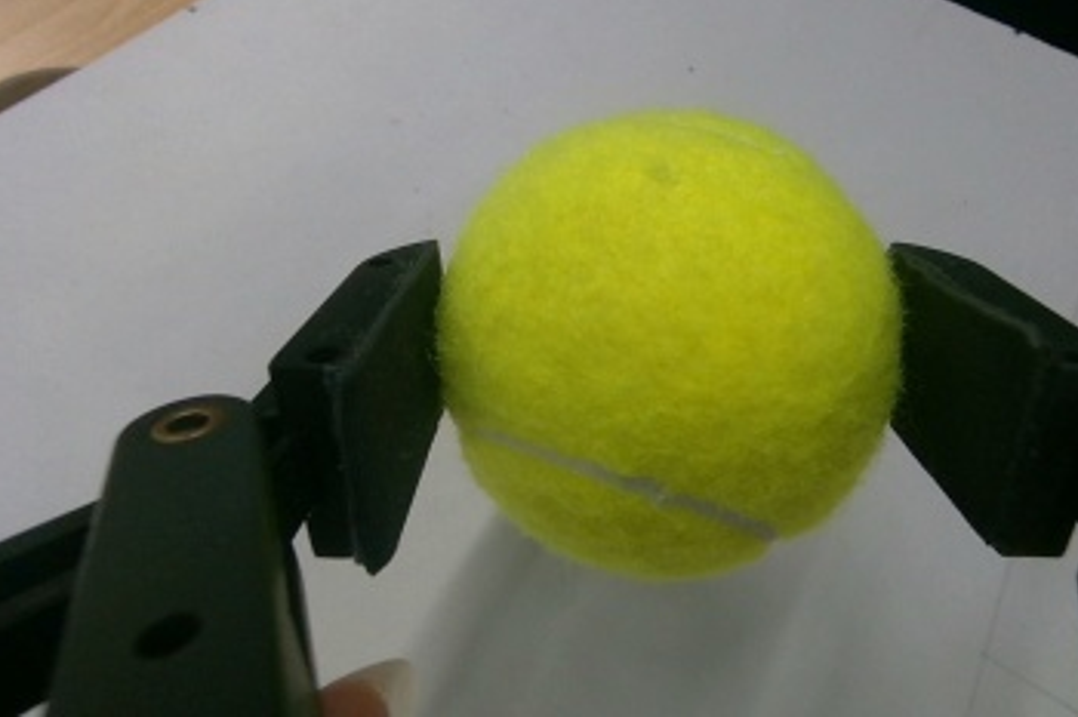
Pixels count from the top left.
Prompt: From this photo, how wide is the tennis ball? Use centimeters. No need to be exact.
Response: 7 centimeters

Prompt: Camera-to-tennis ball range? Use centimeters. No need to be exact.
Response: 8 centimeters

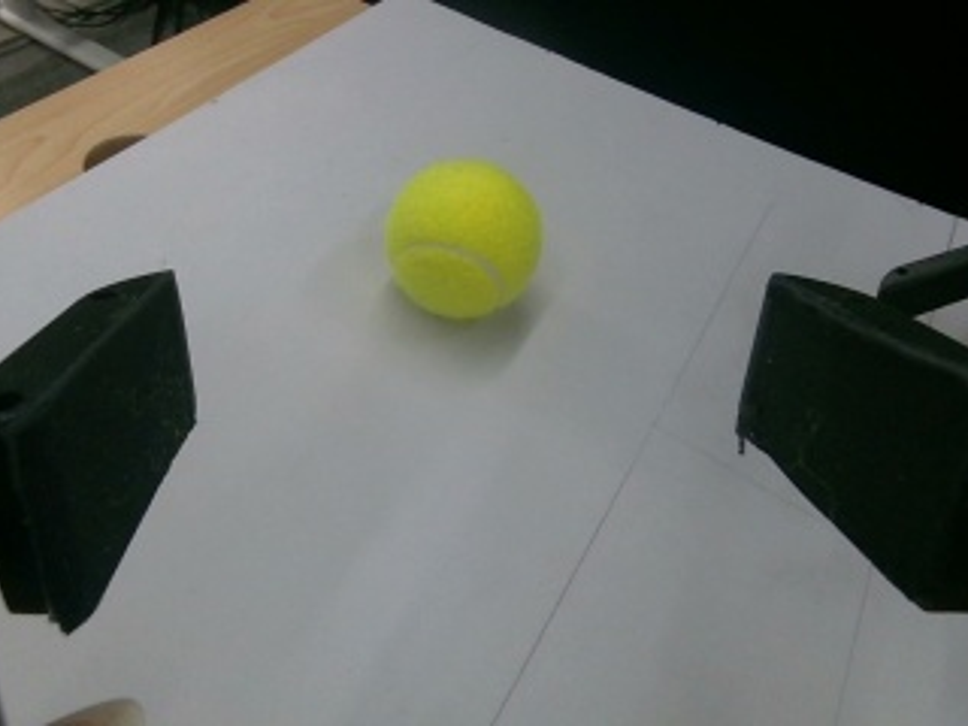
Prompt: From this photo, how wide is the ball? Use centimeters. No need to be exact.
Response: 6 centimeters

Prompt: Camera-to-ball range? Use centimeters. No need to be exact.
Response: 25 centimeters

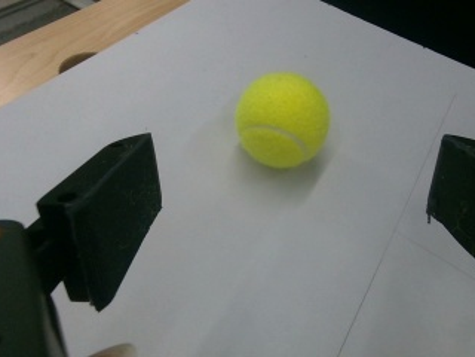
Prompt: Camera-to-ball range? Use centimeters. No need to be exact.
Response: 20 centimeters

